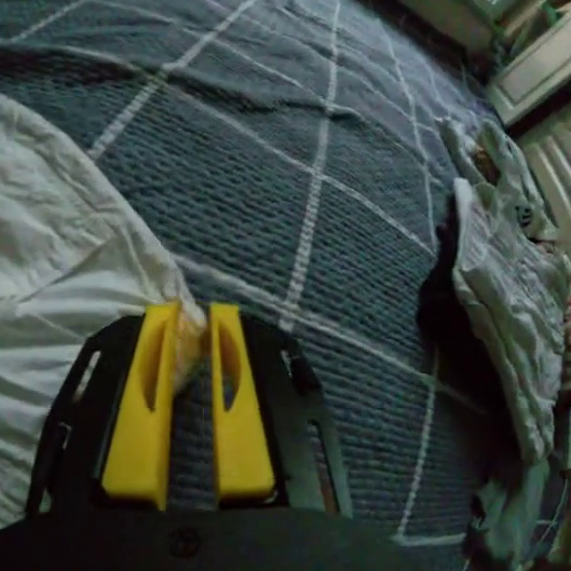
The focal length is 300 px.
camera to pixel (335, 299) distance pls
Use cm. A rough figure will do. Roughly 31 centimeters.
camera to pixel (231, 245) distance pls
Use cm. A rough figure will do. Roughly 28 centimeters.
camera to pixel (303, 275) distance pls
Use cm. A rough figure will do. Roughly 30 centimeters.
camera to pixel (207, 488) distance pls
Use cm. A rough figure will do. Roughly 19 centimeters.
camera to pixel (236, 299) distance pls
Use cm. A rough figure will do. Roughly 26 centimeters.
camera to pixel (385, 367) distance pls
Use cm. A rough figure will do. Roughly 32 centimeters.
